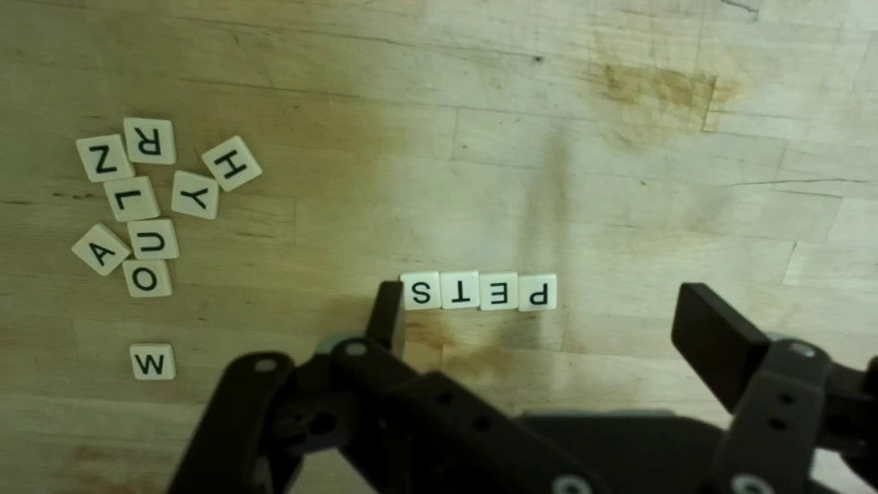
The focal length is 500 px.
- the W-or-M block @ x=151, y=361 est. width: 20 millimeters
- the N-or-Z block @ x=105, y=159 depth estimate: 215 millimeters
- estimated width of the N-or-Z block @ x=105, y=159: 19 millimeters
